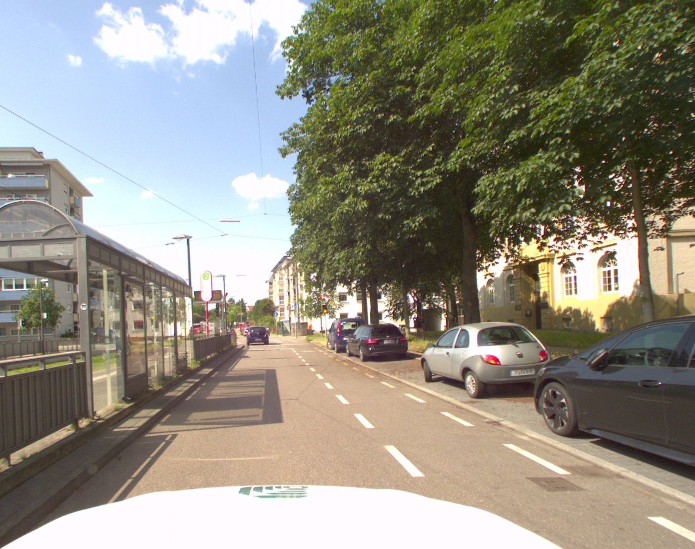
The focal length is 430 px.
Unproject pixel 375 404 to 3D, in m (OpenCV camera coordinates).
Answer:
(0.49, 2.44, 8.18)

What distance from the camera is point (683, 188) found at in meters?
13.5

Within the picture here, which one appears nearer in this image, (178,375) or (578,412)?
(578,412)

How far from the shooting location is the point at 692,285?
1056 inches

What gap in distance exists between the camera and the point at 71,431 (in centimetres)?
455

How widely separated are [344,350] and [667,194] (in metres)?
14.9

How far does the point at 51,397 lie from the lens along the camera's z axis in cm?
420

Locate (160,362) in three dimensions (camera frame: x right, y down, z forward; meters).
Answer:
(-4.44, 2.03, 9.37)

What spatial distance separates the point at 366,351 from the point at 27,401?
45.4ft

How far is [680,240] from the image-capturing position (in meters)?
27.0

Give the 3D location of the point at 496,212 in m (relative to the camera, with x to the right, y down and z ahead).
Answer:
(3.52, -1.44, 11.68)

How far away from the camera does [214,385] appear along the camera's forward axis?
33.9 ft

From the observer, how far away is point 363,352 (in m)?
17.3

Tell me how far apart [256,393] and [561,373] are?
232 inches

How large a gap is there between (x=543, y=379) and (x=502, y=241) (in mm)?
12801

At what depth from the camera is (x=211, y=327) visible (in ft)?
63.2

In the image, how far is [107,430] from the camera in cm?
519

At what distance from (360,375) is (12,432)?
395 inches

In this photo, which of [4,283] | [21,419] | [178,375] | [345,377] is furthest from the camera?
[4,283]

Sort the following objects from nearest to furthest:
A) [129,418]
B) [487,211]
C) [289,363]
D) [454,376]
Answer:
1. [129,418]
2. [454,376]
3. [487,211]
4. [289,363]

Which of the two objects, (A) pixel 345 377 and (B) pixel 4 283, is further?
(B) pixel 4 283

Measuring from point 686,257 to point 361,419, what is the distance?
26824mm

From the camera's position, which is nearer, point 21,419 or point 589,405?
point 21,419
